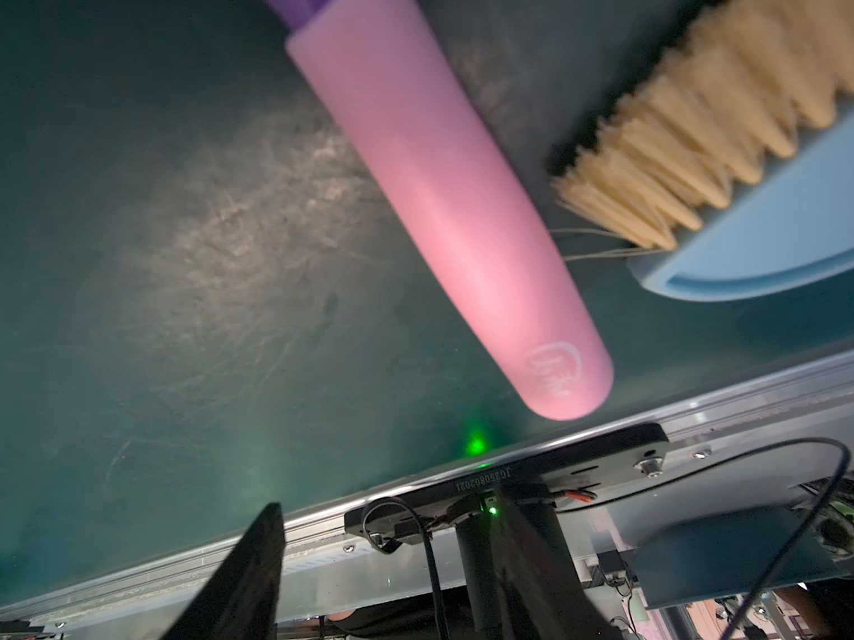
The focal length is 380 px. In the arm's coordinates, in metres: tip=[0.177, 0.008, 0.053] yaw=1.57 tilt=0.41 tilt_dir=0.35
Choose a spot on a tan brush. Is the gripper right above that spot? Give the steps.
Tan brush: pixel (752, 78)
Where the gripper would land: (362, 361)
Gap right in the image ≈ 0.072 m
Gap up in the image ≈ 0.082 m
Image right, in the arm's axes = (cos(yaw), sin(yaw)) = (cos(1.57), sin(1.57)) = (0.001, 1.000)
Image up, in the arm's axes = (-sin(yaw), cos(yaw)) = (-1.000, 0.001)
Move = gap right × image right + gap up × image up = 0.072 × (0.001, 1.000) + 0.082 × (-1.000, 0.001) = (-0.082, 0.072) m
Target = tip + move = (0.177, 0.008) + (-0.082, 0.072) = (0.095, 0.080) m
Distance to move = √((-0.082)² + 0.072²) = 0.109 m
Lined up (within 0.02 m)? 0.109 ≥ 0.02, so no
